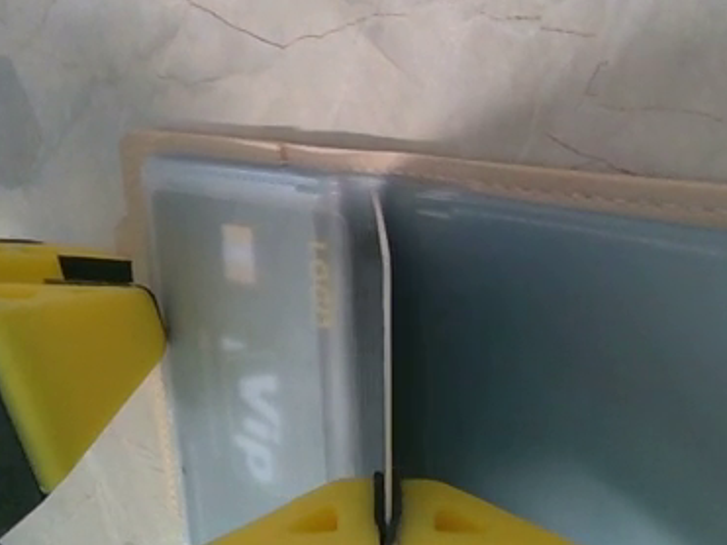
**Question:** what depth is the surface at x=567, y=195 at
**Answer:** 10.5 cm

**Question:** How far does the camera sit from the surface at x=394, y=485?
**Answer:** 8.7 cm

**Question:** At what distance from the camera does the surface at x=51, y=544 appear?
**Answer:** 29.9 cm

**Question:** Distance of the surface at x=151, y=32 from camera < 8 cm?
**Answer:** nope

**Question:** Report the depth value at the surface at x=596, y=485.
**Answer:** 10.8 cm

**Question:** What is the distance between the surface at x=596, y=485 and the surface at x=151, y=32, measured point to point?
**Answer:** 12.9 cm

